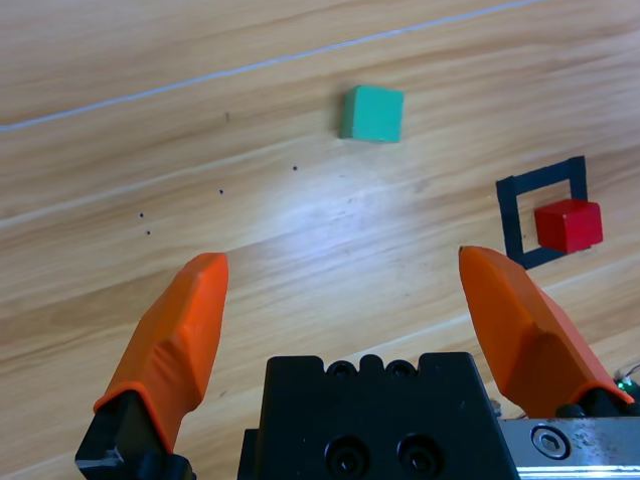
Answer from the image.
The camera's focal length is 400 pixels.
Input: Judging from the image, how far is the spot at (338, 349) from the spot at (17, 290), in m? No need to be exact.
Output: around 0.29 metres
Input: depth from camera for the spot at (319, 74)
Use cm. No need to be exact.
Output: around 34 centimetres
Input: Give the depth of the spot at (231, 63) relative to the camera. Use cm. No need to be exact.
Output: around 32 centimetres
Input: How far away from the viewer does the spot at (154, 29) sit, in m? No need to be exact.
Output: around 0.31 metres
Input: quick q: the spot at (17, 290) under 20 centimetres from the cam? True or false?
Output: false
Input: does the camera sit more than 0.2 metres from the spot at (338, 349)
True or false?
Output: true
